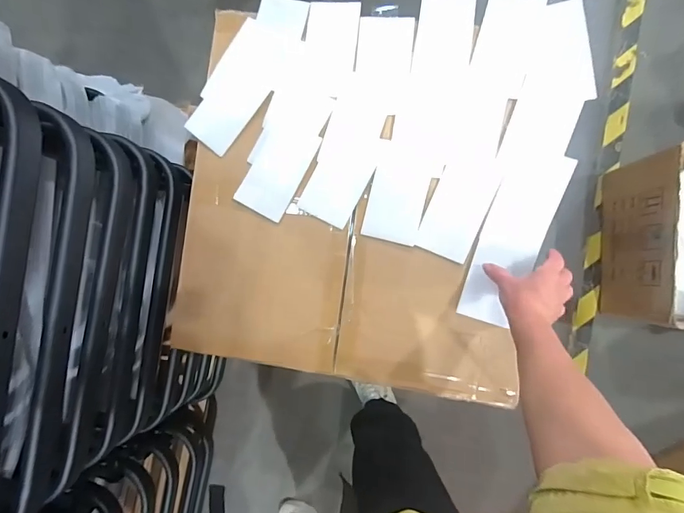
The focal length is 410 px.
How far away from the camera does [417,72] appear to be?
629mm

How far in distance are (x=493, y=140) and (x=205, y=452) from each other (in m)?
1.00

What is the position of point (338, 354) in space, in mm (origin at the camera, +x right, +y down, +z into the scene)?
(-8, 148, 621)

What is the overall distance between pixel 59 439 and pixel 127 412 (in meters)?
0.16

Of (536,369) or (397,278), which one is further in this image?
(397,278)

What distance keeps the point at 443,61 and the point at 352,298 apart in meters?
0.38

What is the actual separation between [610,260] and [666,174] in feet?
0.91

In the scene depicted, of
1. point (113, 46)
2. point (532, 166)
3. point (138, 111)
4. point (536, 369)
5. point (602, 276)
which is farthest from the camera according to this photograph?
point (113, 46)

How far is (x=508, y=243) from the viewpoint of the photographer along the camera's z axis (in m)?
0.60

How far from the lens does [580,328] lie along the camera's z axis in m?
1.16

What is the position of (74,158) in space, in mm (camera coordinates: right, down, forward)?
(-324, -119, 465)

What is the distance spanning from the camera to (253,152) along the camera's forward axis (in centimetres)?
63.3

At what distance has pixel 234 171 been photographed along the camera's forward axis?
0.63 metres

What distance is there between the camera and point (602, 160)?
3.777 feet

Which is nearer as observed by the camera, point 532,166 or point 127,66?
point 532,166

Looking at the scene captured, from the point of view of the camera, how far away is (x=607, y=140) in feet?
3.85

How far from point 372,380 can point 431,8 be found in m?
0.57

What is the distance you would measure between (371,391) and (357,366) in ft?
1.71

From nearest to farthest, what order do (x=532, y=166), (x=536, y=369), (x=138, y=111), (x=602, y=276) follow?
(x=536, y=369)
(x=532, y=166)
(x=138, y=111)
(x=602, y=276)

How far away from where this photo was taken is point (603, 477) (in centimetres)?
26.6

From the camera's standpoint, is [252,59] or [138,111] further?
[138,111]

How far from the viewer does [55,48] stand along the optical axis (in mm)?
1237

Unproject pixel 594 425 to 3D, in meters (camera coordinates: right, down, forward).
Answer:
(0.203, 0.138, 0.355)
